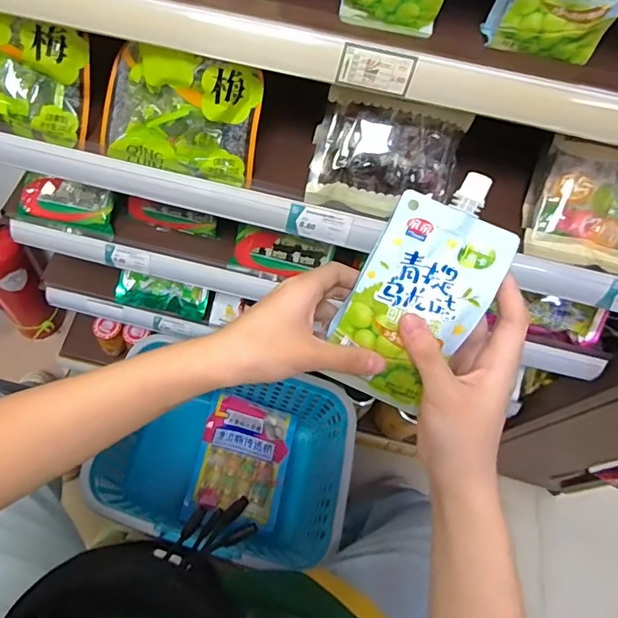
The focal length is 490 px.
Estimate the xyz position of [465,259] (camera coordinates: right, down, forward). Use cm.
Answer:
(10.3, -3.7, 35.4)

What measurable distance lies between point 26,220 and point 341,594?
2.143 ft

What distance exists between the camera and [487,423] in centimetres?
35.6

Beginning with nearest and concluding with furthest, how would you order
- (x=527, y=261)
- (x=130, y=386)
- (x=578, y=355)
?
(x=130, y=386)
(x=527, y=261)
(x=578, y=355)

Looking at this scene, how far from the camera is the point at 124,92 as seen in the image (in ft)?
1.559

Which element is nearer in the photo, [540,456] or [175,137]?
[175,137]

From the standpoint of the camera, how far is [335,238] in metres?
0.559

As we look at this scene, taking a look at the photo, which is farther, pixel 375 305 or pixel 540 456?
pixel 540 456

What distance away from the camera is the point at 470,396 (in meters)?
0.349

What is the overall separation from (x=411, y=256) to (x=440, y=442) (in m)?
0.124

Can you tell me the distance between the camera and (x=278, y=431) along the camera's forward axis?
99.5 cm

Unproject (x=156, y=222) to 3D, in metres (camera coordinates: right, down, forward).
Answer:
(-0.233, -0.133, 0.712)

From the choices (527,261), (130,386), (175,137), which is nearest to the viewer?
(130,386)

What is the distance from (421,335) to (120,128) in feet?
1.243

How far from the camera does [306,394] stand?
904mm

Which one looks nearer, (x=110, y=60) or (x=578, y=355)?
(x=110, y=60)

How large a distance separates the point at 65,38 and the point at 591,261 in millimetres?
598

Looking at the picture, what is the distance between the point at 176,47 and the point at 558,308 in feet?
1.910

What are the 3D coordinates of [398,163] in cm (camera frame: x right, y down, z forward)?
(9.3, -16.0, 53.6)

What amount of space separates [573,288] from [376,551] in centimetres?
40.9

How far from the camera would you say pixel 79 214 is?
668 millimetres

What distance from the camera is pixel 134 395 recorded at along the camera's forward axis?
33.9 cm

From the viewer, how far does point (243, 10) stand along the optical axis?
420mm
